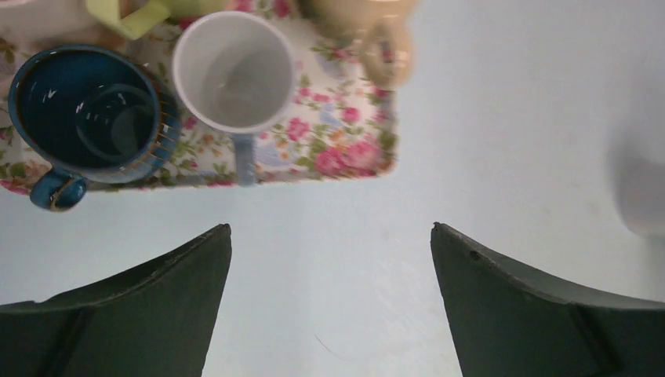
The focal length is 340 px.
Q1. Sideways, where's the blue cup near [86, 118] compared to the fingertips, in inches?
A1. 6.8 in to the left.

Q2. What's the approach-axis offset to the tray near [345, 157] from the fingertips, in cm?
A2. ~13.2 cm.

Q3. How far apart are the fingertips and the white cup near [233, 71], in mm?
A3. ~164 mm.

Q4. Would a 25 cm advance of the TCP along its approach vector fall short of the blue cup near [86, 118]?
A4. No.

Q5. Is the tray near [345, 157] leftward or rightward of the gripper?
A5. Right.

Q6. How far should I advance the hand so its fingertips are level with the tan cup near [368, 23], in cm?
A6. ~14.7 cm.

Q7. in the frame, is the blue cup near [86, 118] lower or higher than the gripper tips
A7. Higher.

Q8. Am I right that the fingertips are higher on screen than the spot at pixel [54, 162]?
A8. No.

